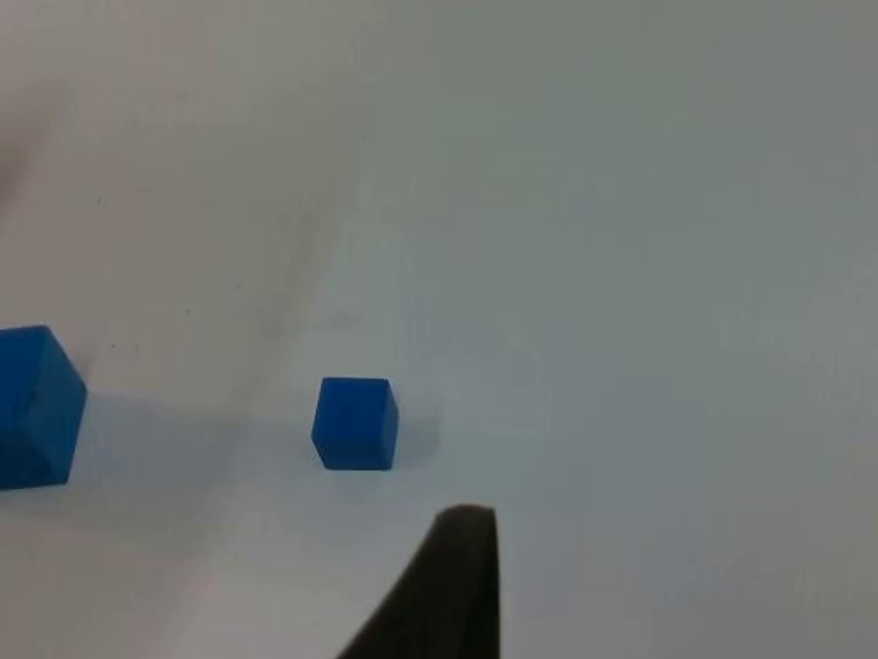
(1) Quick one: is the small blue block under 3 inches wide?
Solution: Yep
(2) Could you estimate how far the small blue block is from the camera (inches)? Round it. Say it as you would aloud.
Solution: Fourteen inches
